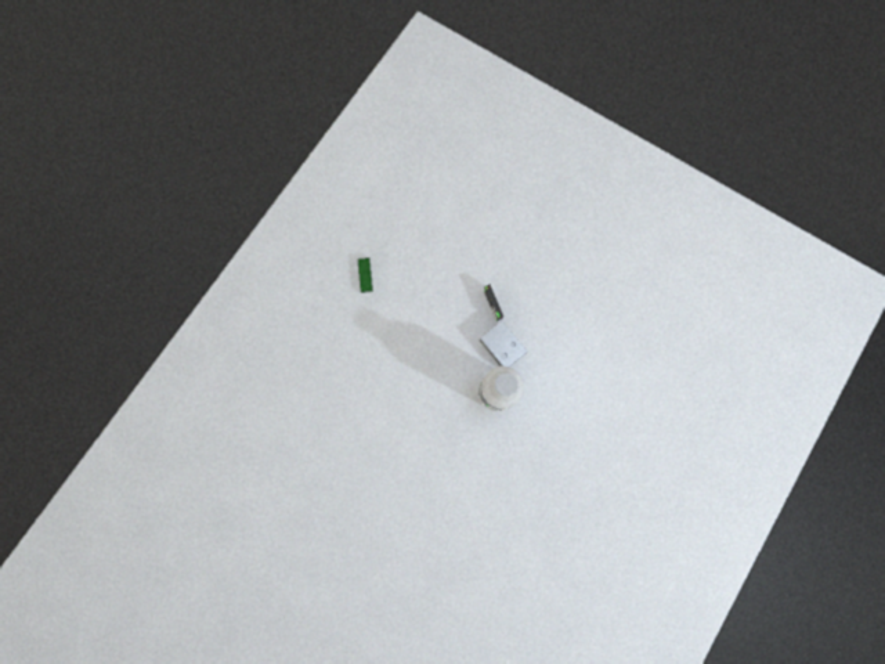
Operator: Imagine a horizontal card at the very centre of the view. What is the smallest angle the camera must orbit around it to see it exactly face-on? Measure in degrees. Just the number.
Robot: 11
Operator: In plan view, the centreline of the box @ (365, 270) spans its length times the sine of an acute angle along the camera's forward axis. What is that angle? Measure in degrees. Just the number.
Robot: 83
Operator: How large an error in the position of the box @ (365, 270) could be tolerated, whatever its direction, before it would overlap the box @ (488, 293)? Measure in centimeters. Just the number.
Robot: 17.7
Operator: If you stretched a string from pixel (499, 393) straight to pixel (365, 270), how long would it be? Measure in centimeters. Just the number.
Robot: 31.0
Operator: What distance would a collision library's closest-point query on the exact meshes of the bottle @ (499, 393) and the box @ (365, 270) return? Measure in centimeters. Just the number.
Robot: 22.5
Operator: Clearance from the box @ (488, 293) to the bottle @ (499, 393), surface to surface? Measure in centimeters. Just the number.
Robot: 8.2
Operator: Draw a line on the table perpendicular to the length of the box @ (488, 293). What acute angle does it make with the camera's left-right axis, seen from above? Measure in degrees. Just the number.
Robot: 21
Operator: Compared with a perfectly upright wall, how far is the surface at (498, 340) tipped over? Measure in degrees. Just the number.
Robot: 90
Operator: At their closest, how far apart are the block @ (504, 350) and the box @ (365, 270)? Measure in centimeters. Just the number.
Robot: 18.7
